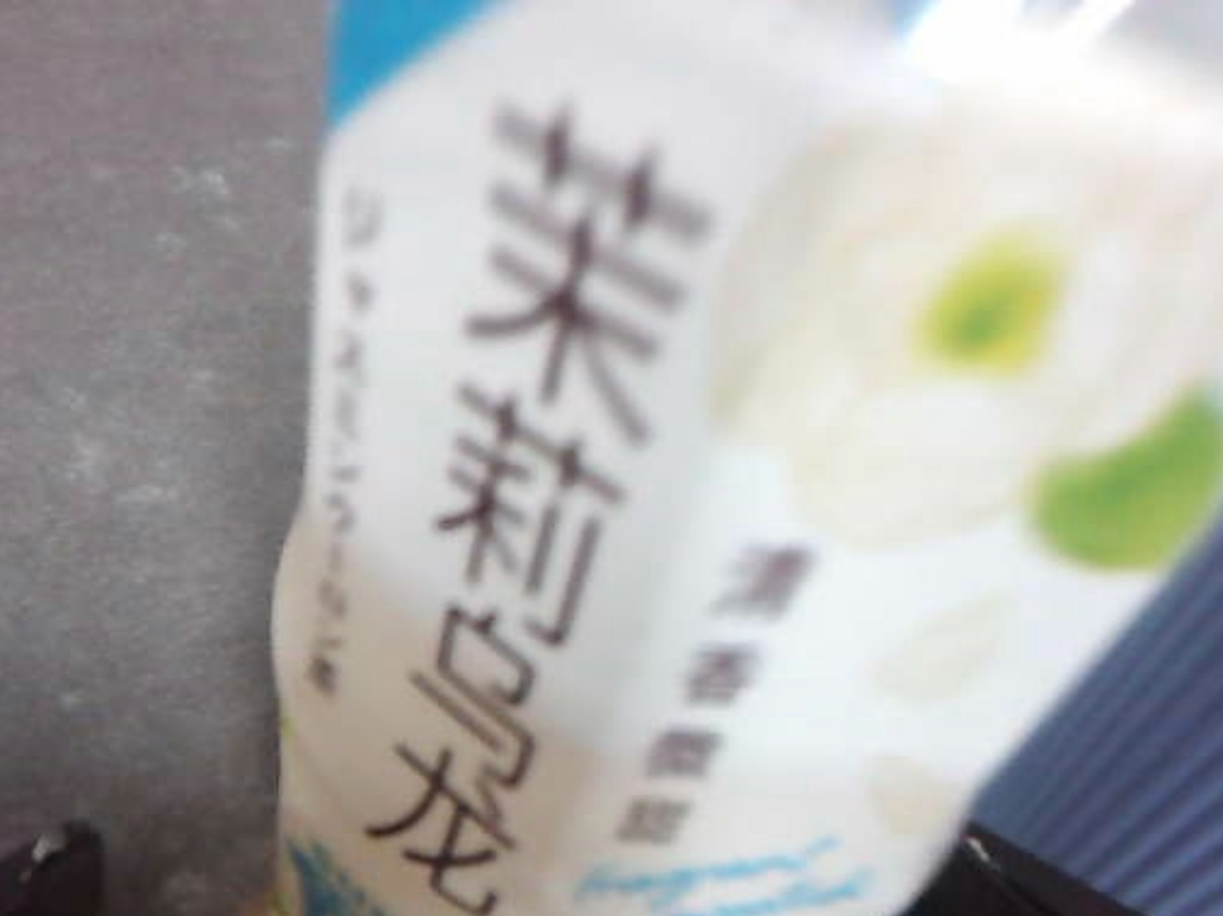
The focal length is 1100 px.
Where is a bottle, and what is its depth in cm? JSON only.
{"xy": [691, 609], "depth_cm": 5.7}
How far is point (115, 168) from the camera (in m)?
0.321
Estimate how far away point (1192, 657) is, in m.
0.137
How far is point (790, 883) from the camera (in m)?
0.075
